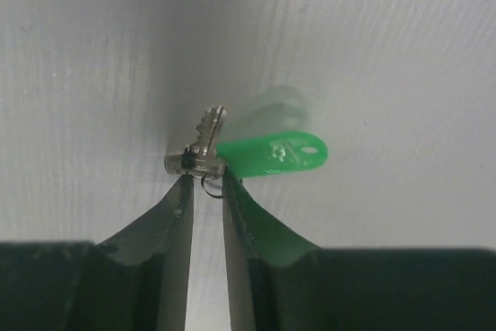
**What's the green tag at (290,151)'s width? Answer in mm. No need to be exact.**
Something like 16 millimeters.

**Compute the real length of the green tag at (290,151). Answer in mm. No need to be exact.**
Approximately 40 millimeters.

